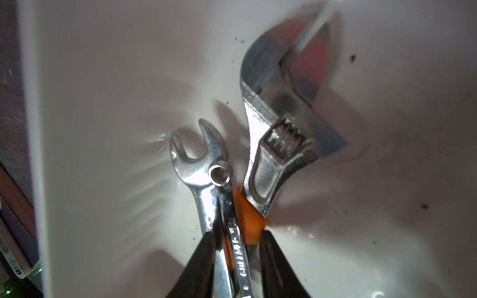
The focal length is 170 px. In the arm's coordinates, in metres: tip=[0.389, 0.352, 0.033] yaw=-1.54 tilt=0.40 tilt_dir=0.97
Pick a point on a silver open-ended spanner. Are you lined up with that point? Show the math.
Silver open-ended spanner: at (204, 173)
Where the gripper would land: (236, 242)
Gap right in the picture ≈ -0.019 m
Gap up in the picture ≈ 0.037 m
Picture right, in the arm's axes = (cos(yaw), sin(yaw)) = (cos(-1.54), sin(-1.54)) = (0.031, -1.000)
Picture up, in the arm's axes = (-sin(yaw), cos(yaw)) = (1.000, 0.031)
Move = gap right · picture right + gap up · picture up = -0.019 · (0.031, -1.000) + 0.037 · (1.000, 0.031) = (0.036, 0.020) m
Goal = tip + move = (0.389, 0.352) + (0.036, 0.020) = (0.425, 0.372) m
Distance to move = √(0.036² + 0.020²) = 0.041 m
Lined up (within 0.02 m)? 0.041 ≥ 0.02, so no
